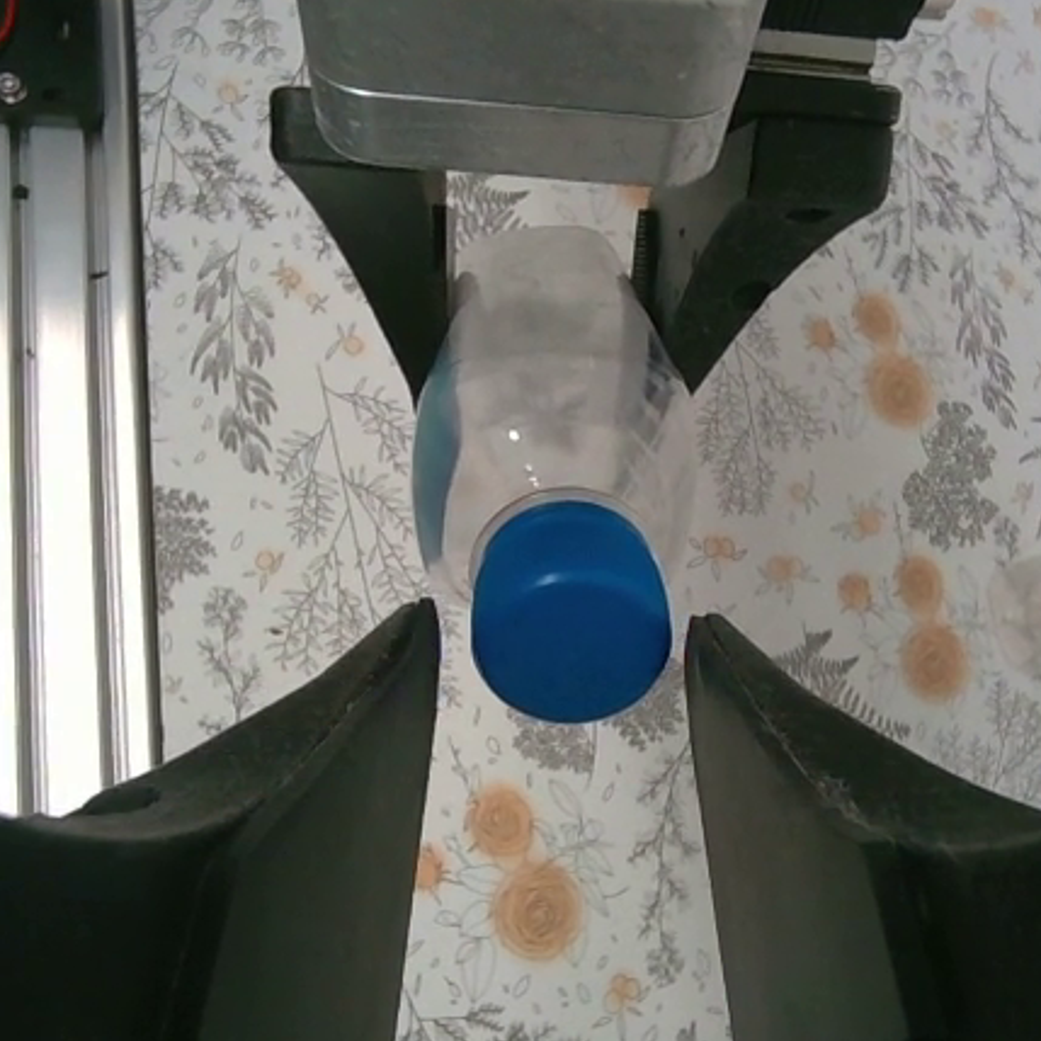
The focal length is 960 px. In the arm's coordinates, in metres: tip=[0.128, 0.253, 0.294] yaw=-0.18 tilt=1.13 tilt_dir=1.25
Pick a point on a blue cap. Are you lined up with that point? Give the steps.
Blue cap: at (571, 607)
Where the gripper would land, going straight down: (561, 630)
Offset right in the picture ≈ -0.002 m
Offset up in the picture ≈ 0.003 m
Picture right, in the arm's axes = (cos(yaw), sin(yaw)) = (cos(-0.18), sin(-0.18)) = (0.984, -0.179)
Picture up, in the arm's axes = (-sin(yaw), cos(yaw)) = (0.179, 0.984)
Move = offset right × picture right + offset up × picture up = -0.002 × (0.984, -0.179) + 0.003 × (0.179, 0.984) = (-0.001, 0.003) m
Goal = tip + move = (0.128, 0.253) + (-0.001, 0.003) = (0.127, 0.256) m
Length of the move = √((-0.001)² + 0.003²) = 0.003 m
Lined up (within 0.02 m)? 0.003 < 0.02, so yes
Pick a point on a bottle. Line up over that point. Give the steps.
Bottle: at (554, 457)
Where the gripper would land, going straight down: (561, 630)
Offset right in the picture ≈ 0.001 m
Offset up in the picture ≈ 0.031 m
Picture right, in the arm's axes = (cos(yaw), sin(yaw)) = (cos(-0.18), sin(-0.18)) = (0.984, -0.179)
Picture up, in the arm's axes = (-sin(yaw), cos(yaw)) = (0.179, 0.984)
Move = offset right × picture right + offset up × picture up = 0.001 × (0.984, -0.179) + 0.031 × (0.179, 0.984) = (0.007, 0.030) m
Goal = tip + move = (0.128, 0.253) + (0.007, 0.030) = (0.135, 0.283) m
Length of the move = √(0.007² + 0.030²) = 0.031 m
Lined up before moving (within 0.02 m)? 0.031 ≥ 0.02, so no
